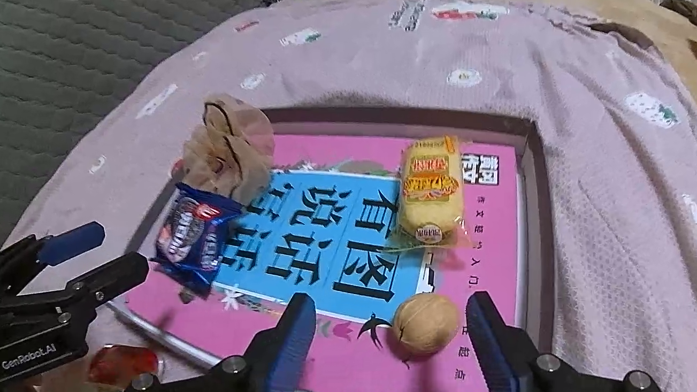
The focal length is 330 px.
Side to side, the width of the yellow snack pack is about 4 centimeters.
The yellow snack pack appears at a camera distance of 20 centimeters.
A straight line from the blue wrapper near column 192, row 235 to the yellow snack pack near column 433, row 199 would be 17 centimeters long.
